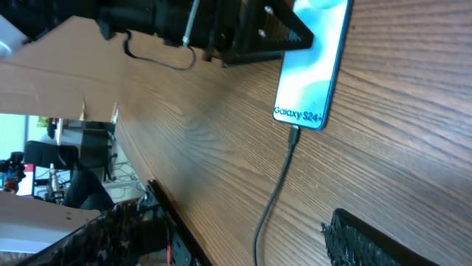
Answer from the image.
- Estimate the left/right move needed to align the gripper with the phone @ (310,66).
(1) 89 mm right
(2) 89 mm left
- 1
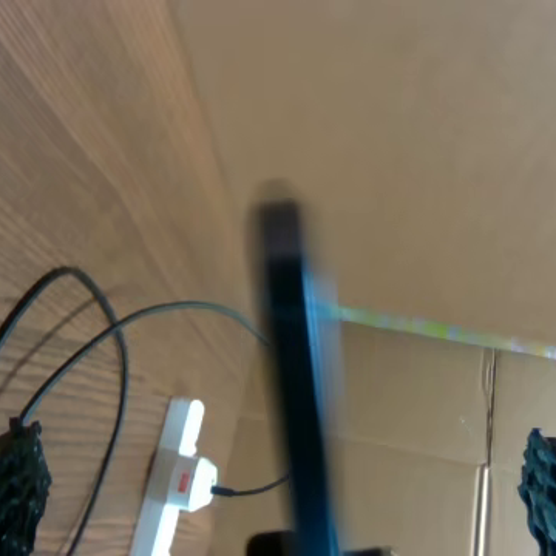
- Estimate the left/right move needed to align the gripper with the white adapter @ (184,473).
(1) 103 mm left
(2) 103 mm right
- 1
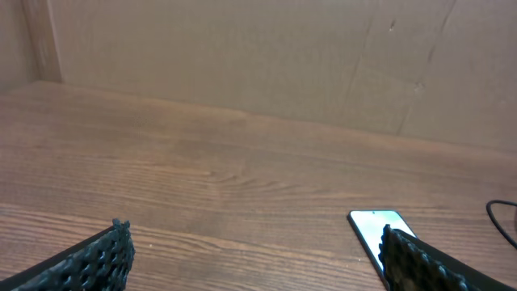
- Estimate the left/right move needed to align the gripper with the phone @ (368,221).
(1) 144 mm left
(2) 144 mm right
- 2
